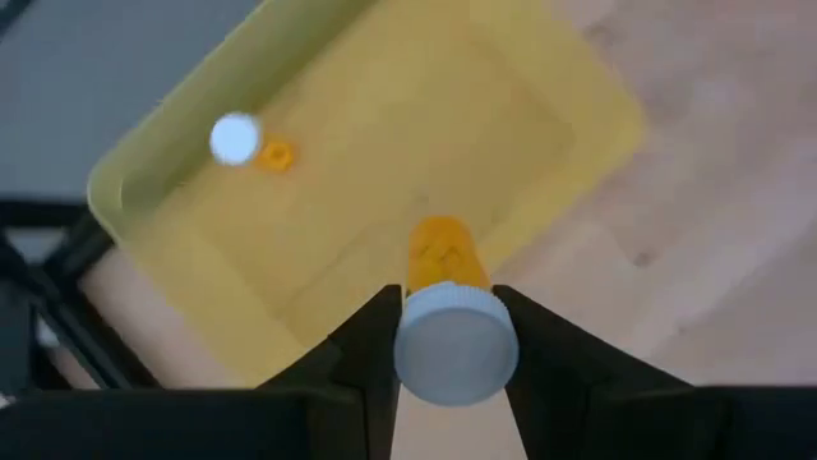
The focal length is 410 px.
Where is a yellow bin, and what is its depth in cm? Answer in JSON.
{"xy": [452, 110], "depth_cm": 27.1}
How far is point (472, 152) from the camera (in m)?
0.271
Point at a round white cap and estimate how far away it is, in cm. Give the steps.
Pixel: (455, 344)
Opposite edges: (395, 344), (517, 344)
Size in pixels = 517 − 395 = 122 px
Real size ≈ 2.4 cm
Depth = focal length × real size / size in pixels = 410 × 2.4 / 122 = 8.1 cm
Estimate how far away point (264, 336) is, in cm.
28.8
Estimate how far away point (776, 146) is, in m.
0.255
